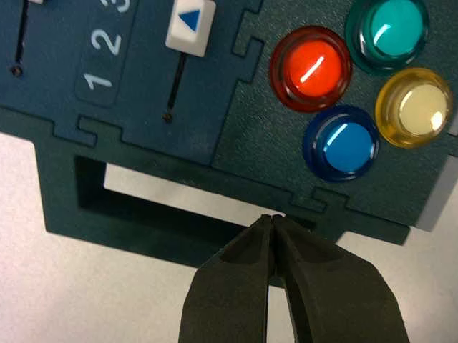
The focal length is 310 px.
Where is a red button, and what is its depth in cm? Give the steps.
Location: (310, 63)
Opposite edges: (310, 26), (310, 111)
Apparent span = 111 - 26 = 85 px
True span ≈ 3.0 cm
Depth = focal length · true span / apparent span = 310 · 3.0 / 85 = 10.9 cm
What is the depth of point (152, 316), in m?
0.247
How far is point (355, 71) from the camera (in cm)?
11.5
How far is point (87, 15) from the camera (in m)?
0.106
